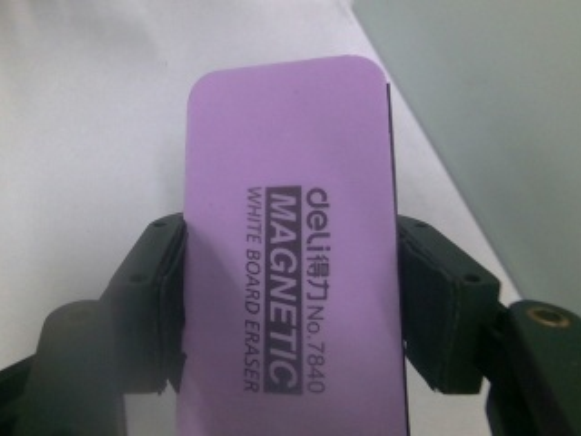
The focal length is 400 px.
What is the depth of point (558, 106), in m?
0.121
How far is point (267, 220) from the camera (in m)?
0.082
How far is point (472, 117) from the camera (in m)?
0.146
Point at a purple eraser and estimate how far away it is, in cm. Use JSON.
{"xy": [295, 349], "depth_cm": 7.5}
